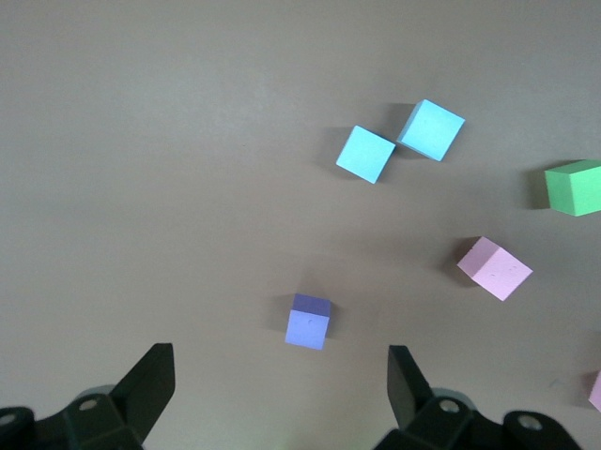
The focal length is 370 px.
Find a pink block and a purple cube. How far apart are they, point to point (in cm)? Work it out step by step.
Pink block: pixel (489, 264), depth ≈ 51.5 cm
Purple cube: pixel (310, 314), depth ≈ 56.3 cm
Difference across the image ≈ 26.7 cm
Depth difference = 56.3 - 51.5 = 4.8 cm
Total distance = √(difference across the image² + depth difference²) = √(26.7² + 4.8²) = 27.1 cm
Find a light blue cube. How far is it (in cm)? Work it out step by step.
Position in the image: (428, 133)
Edges: (419, 152), (442, 108)
Size in the image = √((442 - 419)² + (152 - 108)²) = 50 px
Real size ≈ 6.3 cm
Distance = focal length · real size / size in the image = 370 · 6.3 / 50 = 46.6 cm
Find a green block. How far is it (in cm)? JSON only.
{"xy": [573, 183], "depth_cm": 48.0}
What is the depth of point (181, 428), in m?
0.709
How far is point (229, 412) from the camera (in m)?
0.690
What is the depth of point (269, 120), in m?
0.557
